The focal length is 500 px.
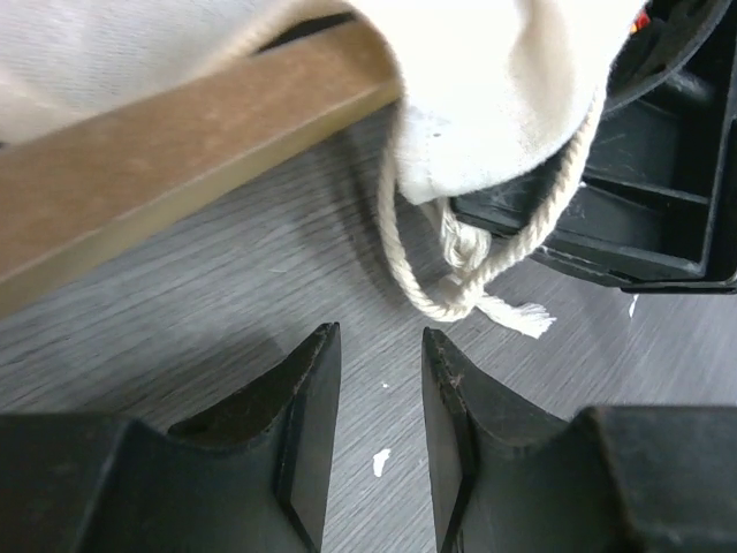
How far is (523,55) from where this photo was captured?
90 mm

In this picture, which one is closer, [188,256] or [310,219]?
[188,256]

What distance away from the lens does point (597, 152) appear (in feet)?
0.50

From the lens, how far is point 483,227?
0.14 meters

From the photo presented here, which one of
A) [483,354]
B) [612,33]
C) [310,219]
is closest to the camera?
[612,33]

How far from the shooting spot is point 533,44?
0.291ft

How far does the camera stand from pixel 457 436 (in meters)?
0.08

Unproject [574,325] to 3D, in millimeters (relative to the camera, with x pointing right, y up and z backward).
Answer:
(117, -28, -278)

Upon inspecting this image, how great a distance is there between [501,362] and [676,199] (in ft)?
0.37

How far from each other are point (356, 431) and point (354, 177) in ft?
0.31

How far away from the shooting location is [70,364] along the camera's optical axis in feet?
0.42

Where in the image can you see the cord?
(465, 297)

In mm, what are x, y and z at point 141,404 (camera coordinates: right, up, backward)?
(-61, -35, -136)

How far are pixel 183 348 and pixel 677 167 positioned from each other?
164mm

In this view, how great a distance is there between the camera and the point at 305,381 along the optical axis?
0.10m

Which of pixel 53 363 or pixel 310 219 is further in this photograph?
pixel 310 219

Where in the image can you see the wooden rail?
(130, 173)

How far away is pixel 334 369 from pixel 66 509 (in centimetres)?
10.3

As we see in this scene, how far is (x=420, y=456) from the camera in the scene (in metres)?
0.19
